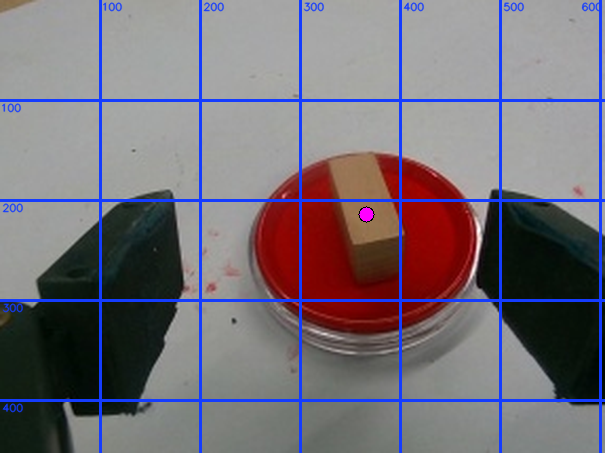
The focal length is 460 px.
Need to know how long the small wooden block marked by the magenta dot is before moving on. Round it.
0.04 meters
